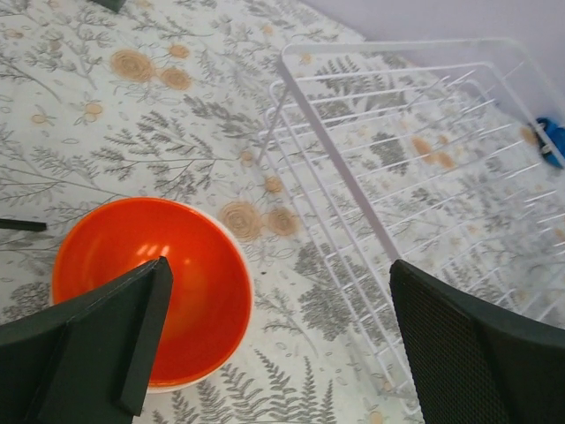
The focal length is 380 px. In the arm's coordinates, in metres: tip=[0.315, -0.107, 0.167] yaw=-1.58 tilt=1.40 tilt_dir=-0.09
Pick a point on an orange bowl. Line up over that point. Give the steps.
Orange bowl: at (139, 229)
Spot straight below the gripper: (203, 325)
Offset right in the picture ≈ -0.049 m
Offset up in the picture ≈ 0.055 m
Picture right, in the arm's axes = (cos(yaw), sin(yaw)) = (cos(-1.58), sin(-1.58)) = (-0.009, -1.000)
Picture up, in the arm's axes = (-sin(yaw), cos(yaw)) = (1.000, -0.009)
Move = offset right × picture right + offset up × picture up = -0.049 × (-0.009, -1.000) + 0.055 × (1.000, -0.009) = (0.055, 0.049) m
Goal = tip + move = (0.315, -0.107) + (0.055, 0.049) = (0.370, -0.058) m
Length of the move = √(0.055² + 0.049²) = 0.074 m
Lined up already (within 0.02 m)? 0.074 ≥ 0.02, so no
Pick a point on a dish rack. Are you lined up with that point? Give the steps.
Dish rack: at (399, 145)
Spot straight below the gripper: (203, 325)
Offset right in the picture ≈ 0.237 m
Offset up in the picture ≈ 0.257 m
Picture right, in the arm's axes = (cos(yaw), sin(yaw)) = (cos(-1.58), sin(-1.58)) = (-0.009, -1.000)
Picture up, in the arm's axes = (-sin(yaw), cos(yaw)) = (1.000, -0.009)
Move = offset right × picture right + offset up × picture up = 0.237 × (-0.009, -1.000) + 0.257 × (1.000, -0.009) = (0.255, -0.239) m
Goal = tip + move = (0.315, -0.107) + (0.255, -0.239) = (0.570, -0.346) m
Length of the move = √(0.255² + (-0.239)²) = 0.349 m
Lined up (within 0.02 m)? 0.349 ≥ 0.02, so no
